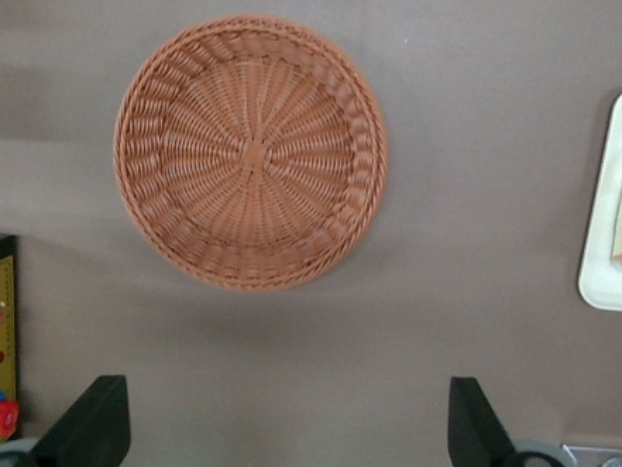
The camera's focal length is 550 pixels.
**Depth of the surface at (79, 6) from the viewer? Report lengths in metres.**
0.612 metres.

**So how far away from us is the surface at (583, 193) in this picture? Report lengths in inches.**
24.6 inches.

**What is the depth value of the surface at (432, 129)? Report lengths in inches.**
24.4 inches.

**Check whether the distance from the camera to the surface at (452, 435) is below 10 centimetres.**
No.

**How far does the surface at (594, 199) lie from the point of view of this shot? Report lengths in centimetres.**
62.4 centimetres.

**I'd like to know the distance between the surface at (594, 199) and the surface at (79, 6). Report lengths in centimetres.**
63.0 centimetres.

